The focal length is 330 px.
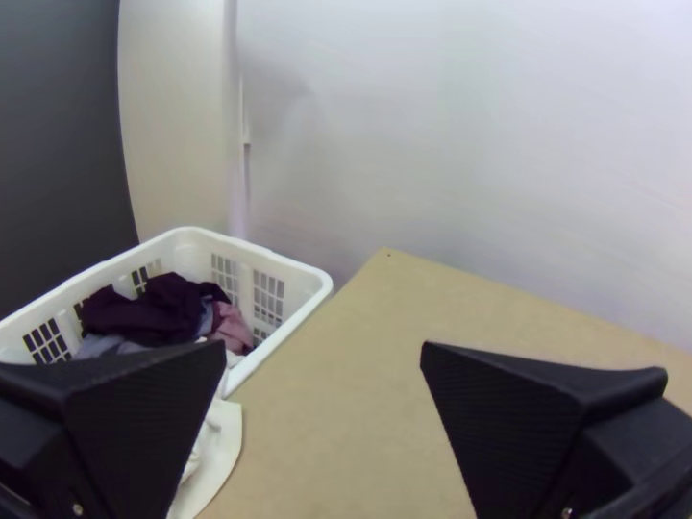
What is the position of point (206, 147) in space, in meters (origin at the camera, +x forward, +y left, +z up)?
(0.781, 0.363, 0.297)

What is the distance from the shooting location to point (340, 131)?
64.0cm

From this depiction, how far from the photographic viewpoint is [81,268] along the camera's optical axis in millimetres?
923

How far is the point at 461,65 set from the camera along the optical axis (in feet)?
1.613

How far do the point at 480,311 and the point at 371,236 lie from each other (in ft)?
1.051

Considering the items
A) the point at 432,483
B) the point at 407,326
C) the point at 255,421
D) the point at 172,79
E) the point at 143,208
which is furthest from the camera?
the point at 143,208

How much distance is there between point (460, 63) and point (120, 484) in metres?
0.647

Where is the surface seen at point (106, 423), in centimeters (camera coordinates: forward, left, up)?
(4.4, 4.4, -3.1)

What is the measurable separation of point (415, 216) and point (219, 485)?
1.916ft

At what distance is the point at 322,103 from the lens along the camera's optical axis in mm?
624

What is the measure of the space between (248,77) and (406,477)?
31.09 inches

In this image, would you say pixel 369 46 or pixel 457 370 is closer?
pixel 457 370

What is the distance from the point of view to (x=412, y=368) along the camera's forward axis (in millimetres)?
375

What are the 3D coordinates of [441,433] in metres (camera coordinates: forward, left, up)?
(0.294, -0.100, -0.176)

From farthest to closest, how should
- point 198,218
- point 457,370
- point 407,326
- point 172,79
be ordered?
point 198,218, point 172,79, point 407,326, point 457,370

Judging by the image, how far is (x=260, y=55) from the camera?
2.027 ft

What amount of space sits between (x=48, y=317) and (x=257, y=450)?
18.66 inches

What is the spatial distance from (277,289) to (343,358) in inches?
10.49

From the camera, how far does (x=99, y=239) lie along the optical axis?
3.176 ft

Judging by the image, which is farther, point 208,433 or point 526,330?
point 526,330

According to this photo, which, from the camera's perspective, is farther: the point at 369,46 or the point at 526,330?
the point at 369,46

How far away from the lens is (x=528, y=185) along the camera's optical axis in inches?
21.26

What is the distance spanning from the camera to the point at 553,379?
0.054 meters
